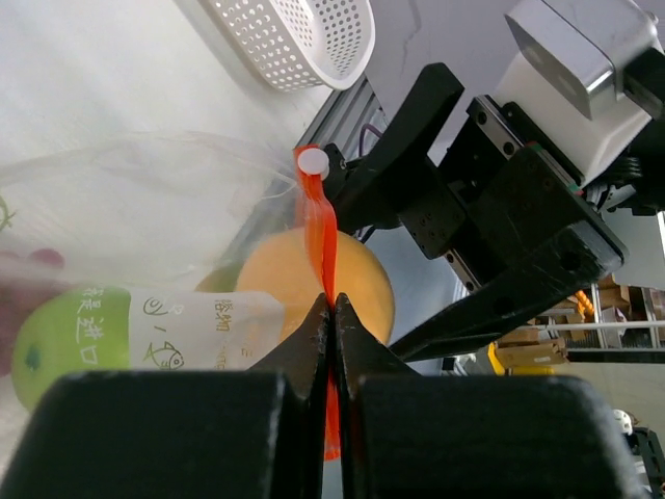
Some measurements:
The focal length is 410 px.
From the camera, how far is point (108, 269)?
[A] 3 inches [B] 13 inches [C] 7 inches [D] 4 inches
Answer:
B
Please tell me whether point (328, 304) or point (619, 369) is farther from the camera.
[A] point (328, 304) [B] point (619, 369)
Answer:
B
Is point (576, 55) less than 10 inches from the camera?
[A] Yes [B] No
Answer:
A
Farther one, point (582, 88) or point (87, 426)?
[A] point (582, 88) [B] point (87, 426)
Answer:
A
Can you tell how far point (215, 90) is from the camera?
[A] 17 inches [B] 34 inches
Answer:
A
Measure point (328, 304) to point (108, 269), straight line.
[A] 4 inches [B] 10 inches [C] 6 inches [D] 18 inches
Answer:
B
